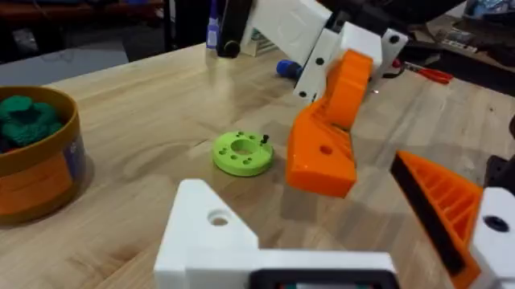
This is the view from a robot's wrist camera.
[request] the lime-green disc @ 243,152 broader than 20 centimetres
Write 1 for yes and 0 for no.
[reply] 0
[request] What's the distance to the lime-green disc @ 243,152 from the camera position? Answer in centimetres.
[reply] 44.4 centimetres
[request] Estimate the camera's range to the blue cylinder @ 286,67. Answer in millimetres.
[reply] 672 millimetres
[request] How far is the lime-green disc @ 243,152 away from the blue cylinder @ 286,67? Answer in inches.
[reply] 12.2 inches
